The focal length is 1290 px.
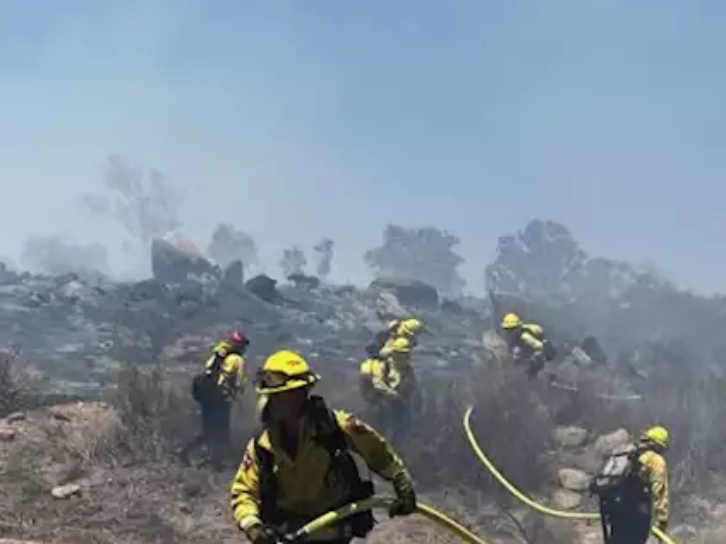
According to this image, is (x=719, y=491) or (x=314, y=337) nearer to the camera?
(x=719, y=491)

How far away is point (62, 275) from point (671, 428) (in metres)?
25.0

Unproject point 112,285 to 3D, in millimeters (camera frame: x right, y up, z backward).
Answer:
(-7557, -404, -38488)

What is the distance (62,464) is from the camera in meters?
16.0

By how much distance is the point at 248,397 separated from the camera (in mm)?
17578

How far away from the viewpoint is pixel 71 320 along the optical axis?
31.7 m

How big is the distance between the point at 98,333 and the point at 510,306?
10.5 metres

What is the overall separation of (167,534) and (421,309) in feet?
75.6

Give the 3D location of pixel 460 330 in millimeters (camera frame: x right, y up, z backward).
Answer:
(2438, -1533, -33913)

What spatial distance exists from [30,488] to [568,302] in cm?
2985

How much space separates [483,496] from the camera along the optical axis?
665 inches

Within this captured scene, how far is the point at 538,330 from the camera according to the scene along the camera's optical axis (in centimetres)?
1989

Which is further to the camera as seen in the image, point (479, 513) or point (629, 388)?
point (629, 388)

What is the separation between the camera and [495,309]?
3328cm

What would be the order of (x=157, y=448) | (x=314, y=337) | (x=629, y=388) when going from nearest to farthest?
(x=157, y=448) → (x=629, y=388) → (x=314, y=337)

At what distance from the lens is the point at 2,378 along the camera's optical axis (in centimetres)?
1786

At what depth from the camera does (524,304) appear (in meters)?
34.9

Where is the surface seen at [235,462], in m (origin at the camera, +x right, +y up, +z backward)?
(-1.60, -2.40, -16.13)

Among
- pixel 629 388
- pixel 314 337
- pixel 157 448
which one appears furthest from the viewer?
pixel 314 337

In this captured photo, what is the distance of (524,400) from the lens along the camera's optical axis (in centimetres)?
1904

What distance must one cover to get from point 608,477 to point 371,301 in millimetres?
25118

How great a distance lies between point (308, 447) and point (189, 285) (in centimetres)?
3029

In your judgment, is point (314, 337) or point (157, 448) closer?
point (157, 448)
